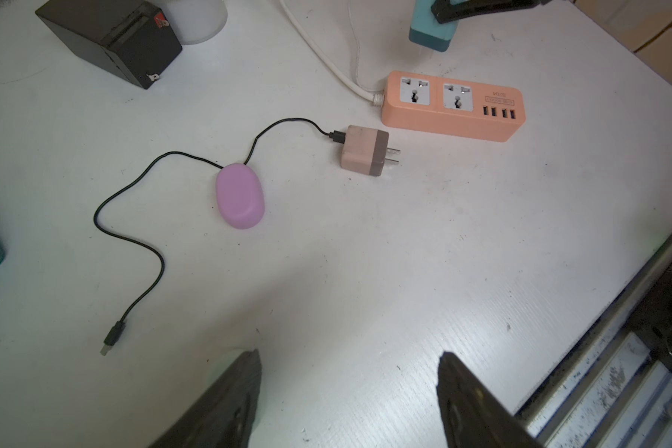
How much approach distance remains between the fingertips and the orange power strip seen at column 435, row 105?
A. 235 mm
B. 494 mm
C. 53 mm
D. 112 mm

A

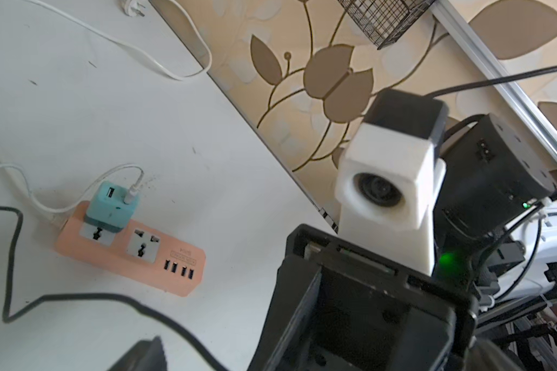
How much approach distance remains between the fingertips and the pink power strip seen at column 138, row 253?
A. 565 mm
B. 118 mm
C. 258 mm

C

